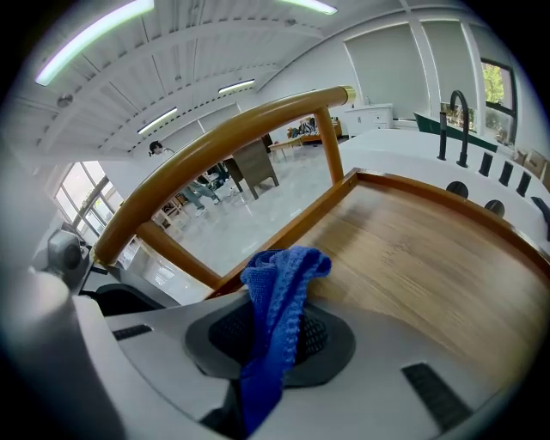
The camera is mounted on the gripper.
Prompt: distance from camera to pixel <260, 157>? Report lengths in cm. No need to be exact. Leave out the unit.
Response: 172

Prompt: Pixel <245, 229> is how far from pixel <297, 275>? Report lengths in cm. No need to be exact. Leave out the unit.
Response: 145

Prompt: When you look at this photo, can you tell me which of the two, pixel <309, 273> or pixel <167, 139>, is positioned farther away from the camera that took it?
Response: pixel <167, 139>

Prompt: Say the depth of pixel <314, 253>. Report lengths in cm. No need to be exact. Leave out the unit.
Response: 9

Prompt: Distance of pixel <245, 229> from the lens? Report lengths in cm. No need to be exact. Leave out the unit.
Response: 149

